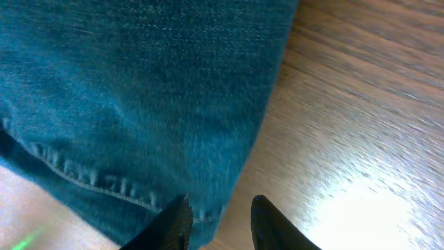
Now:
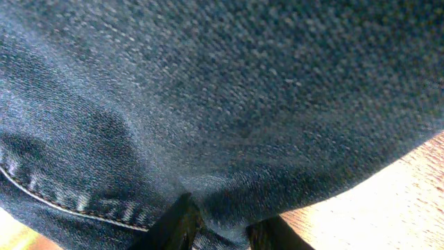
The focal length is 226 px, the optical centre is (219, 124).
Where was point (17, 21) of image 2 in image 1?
out of view
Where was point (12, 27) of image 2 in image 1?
out of view
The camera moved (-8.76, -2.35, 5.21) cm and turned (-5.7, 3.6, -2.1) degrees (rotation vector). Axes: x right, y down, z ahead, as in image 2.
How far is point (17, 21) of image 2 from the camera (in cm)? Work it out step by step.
Same point in image 1: out of view, so can't triangulate
Depth by eye ~ 8.0 cm
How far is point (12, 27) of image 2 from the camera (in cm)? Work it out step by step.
Same point in image 1: out of view, so can't triangulate
Depth by eye ~ 8.3 cm
